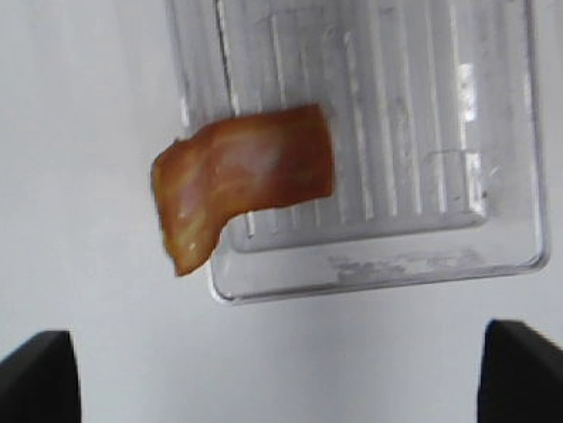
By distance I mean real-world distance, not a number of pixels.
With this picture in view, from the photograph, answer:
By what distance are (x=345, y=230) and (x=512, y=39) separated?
0.111m

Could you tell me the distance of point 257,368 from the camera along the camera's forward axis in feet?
1.068

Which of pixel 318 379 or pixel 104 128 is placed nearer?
pixel 104 128

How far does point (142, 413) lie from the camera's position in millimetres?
326

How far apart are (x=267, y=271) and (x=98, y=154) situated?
0.299 ft

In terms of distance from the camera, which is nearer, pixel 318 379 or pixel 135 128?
pixel 135 128

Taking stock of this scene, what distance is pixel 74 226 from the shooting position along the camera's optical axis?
309 mm

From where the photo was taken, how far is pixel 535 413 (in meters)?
0.101

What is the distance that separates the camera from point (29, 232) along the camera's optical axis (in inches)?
12.13

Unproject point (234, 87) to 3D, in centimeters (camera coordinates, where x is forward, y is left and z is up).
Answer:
(30.2, 2.0, 5.4)

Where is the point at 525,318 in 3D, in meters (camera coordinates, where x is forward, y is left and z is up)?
(0.328, -0.113, -0.049)

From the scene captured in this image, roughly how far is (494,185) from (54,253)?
0.651 ft

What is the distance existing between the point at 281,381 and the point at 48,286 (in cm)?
11.4

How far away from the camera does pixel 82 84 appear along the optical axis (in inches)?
11.72

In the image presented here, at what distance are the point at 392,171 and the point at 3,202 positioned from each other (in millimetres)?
171

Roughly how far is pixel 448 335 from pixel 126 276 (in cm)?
15.0

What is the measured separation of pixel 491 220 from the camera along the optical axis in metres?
0.319

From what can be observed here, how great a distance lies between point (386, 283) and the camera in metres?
0.322

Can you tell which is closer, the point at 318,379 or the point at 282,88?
the point at 282,88

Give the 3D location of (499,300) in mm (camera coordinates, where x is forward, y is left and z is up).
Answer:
(326, -100, -41)

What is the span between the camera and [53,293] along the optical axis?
314 mm
